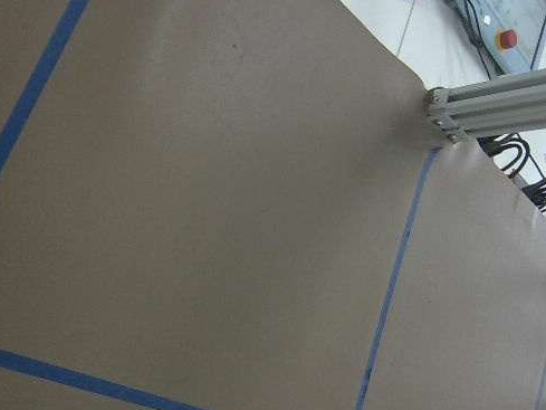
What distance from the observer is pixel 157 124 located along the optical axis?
385mm

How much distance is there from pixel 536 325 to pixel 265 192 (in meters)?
0.543

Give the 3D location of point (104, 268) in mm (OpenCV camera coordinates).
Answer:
(-117, 44, 355)

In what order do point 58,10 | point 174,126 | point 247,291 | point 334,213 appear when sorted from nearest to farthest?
point 58,10, point 174,126, point 247,291, point 334,213

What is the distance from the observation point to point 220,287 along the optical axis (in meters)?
0.417

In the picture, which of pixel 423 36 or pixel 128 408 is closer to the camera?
pixel 128 408

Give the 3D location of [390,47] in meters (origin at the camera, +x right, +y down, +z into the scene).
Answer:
(0.161, -0.216, 0.735)

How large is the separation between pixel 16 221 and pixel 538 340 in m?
0.744

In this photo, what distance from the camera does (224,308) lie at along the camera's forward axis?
1.376 ft

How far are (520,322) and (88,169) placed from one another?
2.119ft

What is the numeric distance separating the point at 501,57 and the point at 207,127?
0.650 m

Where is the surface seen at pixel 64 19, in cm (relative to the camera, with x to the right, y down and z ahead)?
(-13.8, -12.3, 34.2)

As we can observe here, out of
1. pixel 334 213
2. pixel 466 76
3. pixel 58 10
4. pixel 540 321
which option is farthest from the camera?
pixel 466 76

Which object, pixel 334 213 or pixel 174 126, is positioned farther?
pixel 334 213

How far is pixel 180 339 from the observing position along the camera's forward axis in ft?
1.285

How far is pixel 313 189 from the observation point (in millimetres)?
486

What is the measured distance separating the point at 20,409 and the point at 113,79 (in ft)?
0.746

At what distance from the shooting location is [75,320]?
0.340 meters

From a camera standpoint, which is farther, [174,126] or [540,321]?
[540,321]

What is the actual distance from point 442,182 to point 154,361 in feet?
1.327

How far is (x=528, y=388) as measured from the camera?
0.756 metres

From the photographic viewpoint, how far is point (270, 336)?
449mm

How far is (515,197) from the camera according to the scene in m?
0.737
